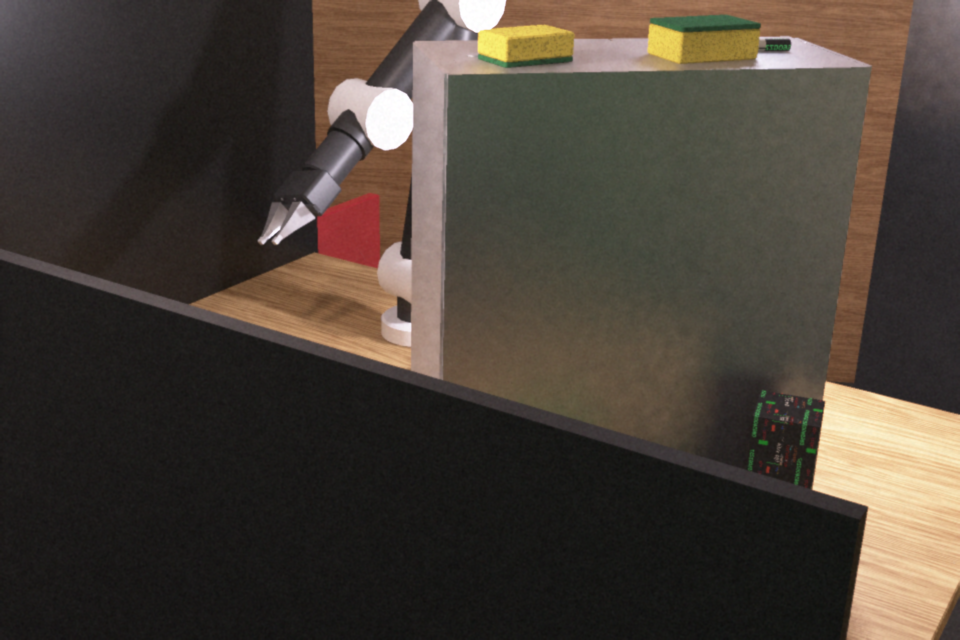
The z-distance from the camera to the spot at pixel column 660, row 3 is 12.4 ft.
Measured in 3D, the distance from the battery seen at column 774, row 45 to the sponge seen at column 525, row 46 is 1.1 ft.
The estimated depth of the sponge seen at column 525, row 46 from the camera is 4.3 ft.
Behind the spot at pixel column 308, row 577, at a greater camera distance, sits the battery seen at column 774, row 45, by 1.1 ft.
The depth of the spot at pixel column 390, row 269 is 6.7 ft.
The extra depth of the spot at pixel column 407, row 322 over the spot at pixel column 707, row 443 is 1.8 ft.
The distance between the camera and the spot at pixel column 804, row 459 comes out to 4.7 ft.
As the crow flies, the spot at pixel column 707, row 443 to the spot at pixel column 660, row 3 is 8.3 ft.
